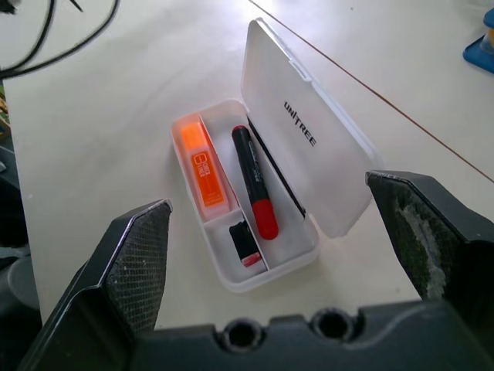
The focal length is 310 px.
Prompt: Would the orange highlighter make it through a 6 centimeters-wide passage? (yes/no)
Response: yes

